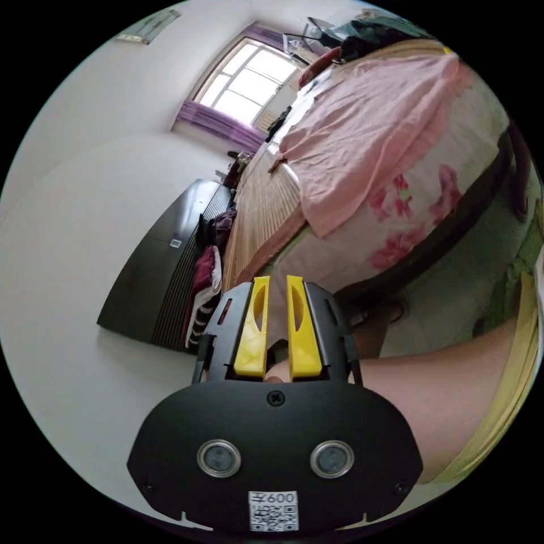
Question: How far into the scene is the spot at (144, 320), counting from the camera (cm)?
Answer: Maybe 93.8 cm.

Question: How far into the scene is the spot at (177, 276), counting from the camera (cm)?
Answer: Maybe 124.6 cm.

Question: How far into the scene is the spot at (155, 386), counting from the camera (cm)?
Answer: Maybe 82.0 cm.

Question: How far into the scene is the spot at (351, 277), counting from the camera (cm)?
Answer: Maybe 30.9 cm.

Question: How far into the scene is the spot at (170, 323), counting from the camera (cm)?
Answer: Maybe 102.5 cm.

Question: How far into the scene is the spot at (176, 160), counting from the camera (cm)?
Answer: Maybe 244.4 cm.

